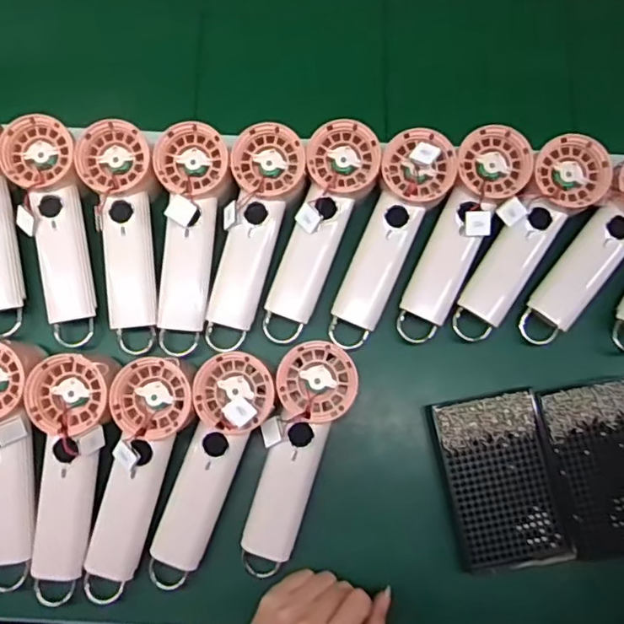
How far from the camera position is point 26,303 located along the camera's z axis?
51.3 cm

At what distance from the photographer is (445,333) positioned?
1.696 ft

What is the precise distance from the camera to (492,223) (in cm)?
50.3

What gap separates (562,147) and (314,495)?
36.5cm

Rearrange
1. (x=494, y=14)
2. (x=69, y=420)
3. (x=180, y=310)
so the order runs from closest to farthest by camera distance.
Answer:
(x=69, y=420) < (x=180, y=310) < (x=494, y=14)

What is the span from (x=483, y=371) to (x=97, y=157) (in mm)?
384

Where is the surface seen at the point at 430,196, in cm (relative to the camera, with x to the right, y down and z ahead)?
(10.0, -9.8, 49.0)

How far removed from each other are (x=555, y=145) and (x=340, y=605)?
41.4 cm

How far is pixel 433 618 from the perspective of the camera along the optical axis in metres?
0.469

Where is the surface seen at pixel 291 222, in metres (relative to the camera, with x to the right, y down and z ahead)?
(-0.018, -0.079, 0.511)

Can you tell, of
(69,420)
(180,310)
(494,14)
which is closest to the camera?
(69,420)

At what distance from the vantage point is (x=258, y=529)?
464 mm

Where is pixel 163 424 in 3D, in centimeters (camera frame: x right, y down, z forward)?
(-11.6, 8.8, 45.4)

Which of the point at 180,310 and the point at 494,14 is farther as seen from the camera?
the point at 494,14

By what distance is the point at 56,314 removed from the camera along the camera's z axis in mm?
506

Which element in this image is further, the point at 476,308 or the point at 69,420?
the point at 476,308

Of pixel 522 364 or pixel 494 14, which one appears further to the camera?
pixel 494 14

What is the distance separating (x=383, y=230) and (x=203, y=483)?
25.7 centimetres

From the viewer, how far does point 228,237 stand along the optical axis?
0.509 meters

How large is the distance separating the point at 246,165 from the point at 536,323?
0.288 m

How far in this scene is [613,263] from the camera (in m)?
0.501

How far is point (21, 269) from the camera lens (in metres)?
0.517

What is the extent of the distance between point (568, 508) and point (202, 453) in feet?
0.990
